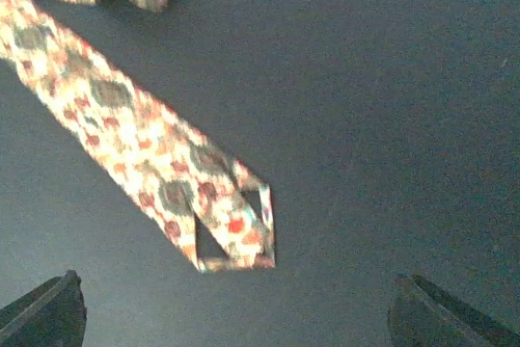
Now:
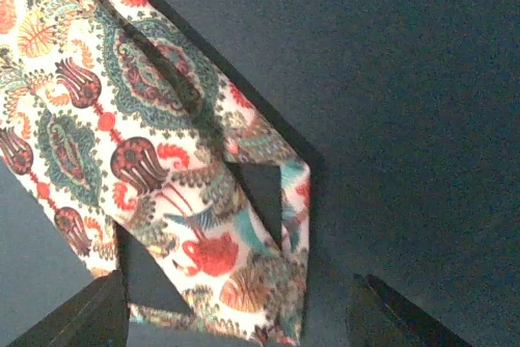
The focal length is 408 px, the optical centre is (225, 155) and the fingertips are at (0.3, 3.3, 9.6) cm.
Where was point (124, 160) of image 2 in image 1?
[202, 190]
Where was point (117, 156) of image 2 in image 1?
[200, 188]
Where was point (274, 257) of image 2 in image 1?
[260, 225]
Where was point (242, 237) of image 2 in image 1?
[247, 217]
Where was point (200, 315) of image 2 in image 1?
[232, 256]
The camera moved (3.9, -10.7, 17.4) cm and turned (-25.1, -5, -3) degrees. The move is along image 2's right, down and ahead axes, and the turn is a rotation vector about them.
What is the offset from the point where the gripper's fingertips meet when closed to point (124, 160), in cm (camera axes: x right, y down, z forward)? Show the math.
Match in image 1: (202, 190)
Lens distortion: small
Without the rotation = (202, 190) rotated by (25.1, 5, 3) degrees = (241, 5)
Disparity in y = 5 − 160 = -155 px
Pixels from centre = 5 − 155 = -150 px
Depth = (focal length × move down − pixels from centre × move ahead) ÷ disparity = (408 × (-10.7) − (-150) × 17.4) ÷ (-155) = (-4365.6 − (-2610)) ÷ (-155) = -1755.6 ÷ (-155) = 11.3 cm
Right of the camera = (x − centre x) × depth ÷ focal length = (124 − 225) × 11.3 ÷ 408 = -2.8 cm
Down from the camera = (y − centre y) × depth ÷ focal length = (160 − 155) × 11.3 ÷ 408 = 0.1 cm
Offset = (right, down, depth) − fingertips = (-2.8, 0.1, 11.3) − (0.3, 3.3, 9.6) = (-3.1, -3.2, 1.7) cm
Between the fingers? no
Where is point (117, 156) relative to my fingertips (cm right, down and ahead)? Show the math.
Match in image 1: (200, 188)
Lens distortion: small
Without the rotation = (200, 188) rotated by (25.1, 5, 3) degrees = (239, 2)
Disparity in y = 2 − 156 = -154 px
Pixels from centre = 2 − 155 = -153 px
Depth = (focal length × move down − pixels from centre × move ahead) ÷ disparity = (408 × (-10.7) − (-153) × 17.4) ÷ (-154) = (-4365.6 − (-2662.2)) ÷ (-154) = -1703.4 ÷ (-154) = 11.1 cm
Right of the camera = (x − centre x) × depth ÷ focal length = (117 − 225) × 11.1 ÷ 408 = -2.9 cm
Down from the camera = (y − centre y) × depth ÷ focal length = (156 − 155) × 11.1 ÷ 408 = 0.0 cm
Offset = (right, down, depth) − fingertips = (-2.9, 0.0, 11.1) − (0.3, 3.3, 9.6) = (-3.2, -3.3, 1.5) cm
Between the fingers? no
